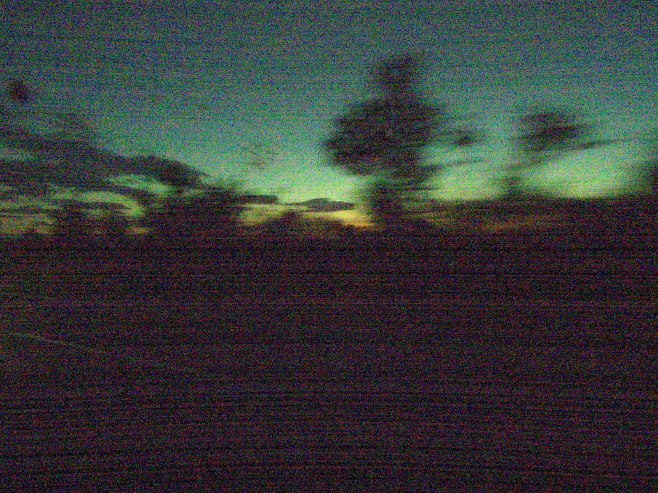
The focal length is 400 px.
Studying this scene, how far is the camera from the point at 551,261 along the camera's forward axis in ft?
47.3

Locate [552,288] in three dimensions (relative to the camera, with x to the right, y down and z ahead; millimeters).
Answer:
(6248, 1132, 11356)

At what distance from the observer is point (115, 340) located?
24.0 ft

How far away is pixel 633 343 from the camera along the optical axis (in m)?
7.20

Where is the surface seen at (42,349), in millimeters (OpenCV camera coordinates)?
(-4682, 1631, 6531)

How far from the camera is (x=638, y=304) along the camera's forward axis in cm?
944

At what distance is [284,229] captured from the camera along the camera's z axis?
20.0m

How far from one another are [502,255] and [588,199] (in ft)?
10.9

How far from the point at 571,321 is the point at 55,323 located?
39.4 feet

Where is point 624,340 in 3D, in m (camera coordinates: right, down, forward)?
(5.36, 1.64, 7.34)

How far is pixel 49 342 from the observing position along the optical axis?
7085mm

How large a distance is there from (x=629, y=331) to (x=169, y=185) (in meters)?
24.2

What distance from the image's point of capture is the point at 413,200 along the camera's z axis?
18.2 metres

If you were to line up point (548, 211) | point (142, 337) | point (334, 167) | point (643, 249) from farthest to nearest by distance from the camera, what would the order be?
point (334, 167) > point (548, 211) > point (643, 249) > point (142, 337)

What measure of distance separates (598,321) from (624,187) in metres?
7.16

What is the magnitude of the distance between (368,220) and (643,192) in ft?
31.6

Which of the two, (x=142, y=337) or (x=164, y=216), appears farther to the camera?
(x=164, y=216)

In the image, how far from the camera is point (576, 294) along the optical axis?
10216 mm

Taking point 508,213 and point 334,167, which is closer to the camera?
point 508,213

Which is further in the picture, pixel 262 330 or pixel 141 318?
pixel 141 318

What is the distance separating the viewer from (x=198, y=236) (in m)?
23.1

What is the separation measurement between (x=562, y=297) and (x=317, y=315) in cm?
641

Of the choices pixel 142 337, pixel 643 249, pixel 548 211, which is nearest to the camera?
pixel 142 337
